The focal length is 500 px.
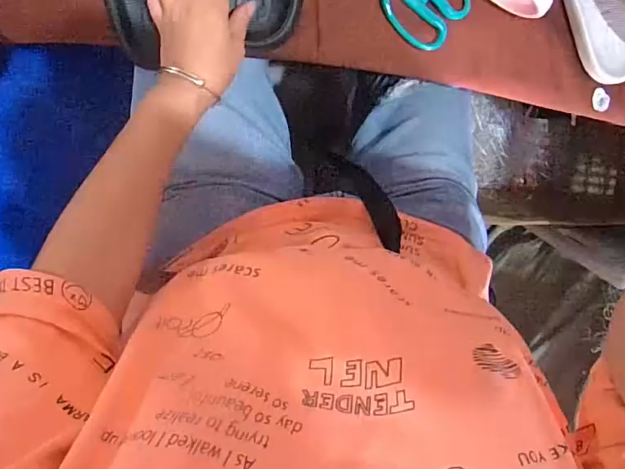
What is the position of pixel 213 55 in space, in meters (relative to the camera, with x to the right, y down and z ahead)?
(-0.072, -0.136, 0.361)

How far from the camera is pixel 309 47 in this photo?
44.4cm

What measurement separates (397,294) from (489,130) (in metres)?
0.739

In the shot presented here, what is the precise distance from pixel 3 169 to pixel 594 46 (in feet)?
3.665

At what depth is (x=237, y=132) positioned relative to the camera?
455 mm

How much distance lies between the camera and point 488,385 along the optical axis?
0.241m

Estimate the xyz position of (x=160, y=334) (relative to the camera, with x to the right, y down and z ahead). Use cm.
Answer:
(-8.7, 5.9, 28.0)

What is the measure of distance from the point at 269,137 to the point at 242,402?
310 mm

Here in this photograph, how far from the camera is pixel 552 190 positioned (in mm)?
988

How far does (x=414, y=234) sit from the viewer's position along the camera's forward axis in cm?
47.6

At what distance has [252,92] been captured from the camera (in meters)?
0.479

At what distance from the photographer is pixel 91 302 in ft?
0.933

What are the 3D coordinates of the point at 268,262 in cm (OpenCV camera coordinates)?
(-2.9, 1.8, 32.6)

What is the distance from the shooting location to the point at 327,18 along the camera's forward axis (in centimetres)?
43.8

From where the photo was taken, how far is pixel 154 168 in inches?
13.10
